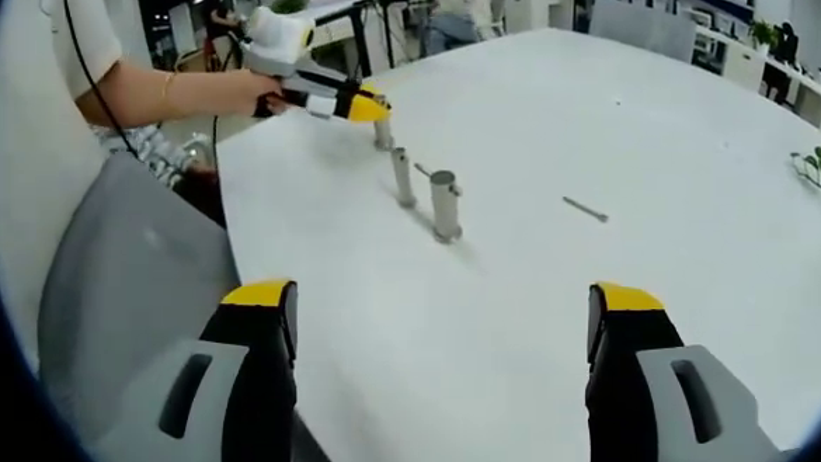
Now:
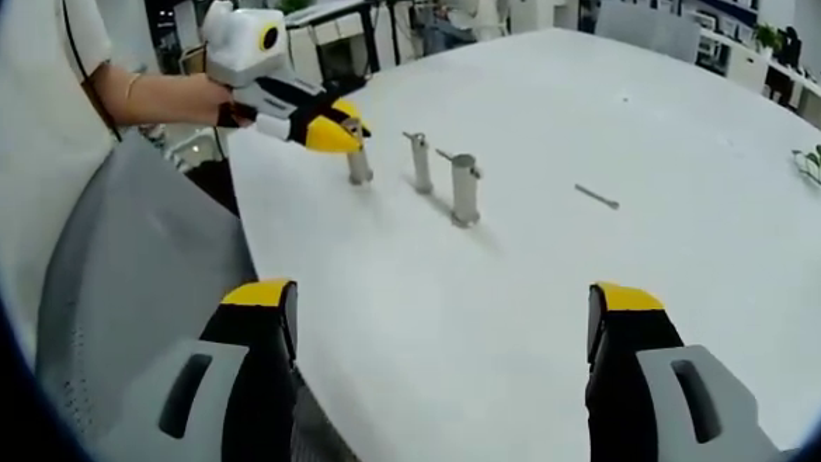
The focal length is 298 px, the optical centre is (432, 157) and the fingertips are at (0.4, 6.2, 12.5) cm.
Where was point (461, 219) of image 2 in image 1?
[442, 235]
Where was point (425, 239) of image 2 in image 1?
[407, 255]
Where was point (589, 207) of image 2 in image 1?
[577, 219]
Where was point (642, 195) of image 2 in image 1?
[634, 203]
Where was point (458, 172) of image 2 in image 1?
[437, 189]
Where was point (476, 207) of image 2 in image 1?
[458, 222]
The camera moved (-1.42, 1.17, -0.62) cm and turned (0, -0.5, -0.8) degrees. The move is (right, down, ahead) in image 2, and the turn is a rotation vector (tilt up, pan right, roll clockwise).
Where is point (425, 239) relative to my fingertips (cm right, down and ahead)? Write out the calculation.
Match in image 1: (407, 255)
Lens distortion: small
With the camera's turn undone = (407, 255) rotated by (0, 0.5, 0.8) degrees = (408, 255)
Parallax in x = 408 - 425 = -17 px
Pixels from centre = 408 - 432 = -24 px
Depth = (focal length · move right - pixels from centre · move ahead) / parallax = (298 · (-1.42) - (-24) · (-0.62)) / (-17) = (-423.16 - 14.88) / (-17) = -438.04 / (-17) = 25.8 cm
Right of the camera ≈ -0.6 cm
Down from the camera ≈ 7.3 cm
From the fingertips = (right, down, depth) - fingertips = (-0.6, 7.3, 25.8) - (0.4, 6.2, 12.5) = (-1.0, 1.1, 13.3) cm
Is that point where the fingertips would close? no
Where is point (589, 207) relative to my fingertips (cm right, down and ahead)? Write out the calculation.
Match in image 1: (577, 219)
Lens distortion: too large to triangulate
Estimated depth ≈ 25.7 cm
Right of the camera ≈ 15.1 cm
Down from the camera ≈ 4.9 cm
From the fingertips = (right, down, depth) - fingertips = (15.1, 4.9, 25.7) - (0.4, 6.2, 12.5) = (14.7, -1.3, 13.2) cm
Is that point where the fingertips would close? no
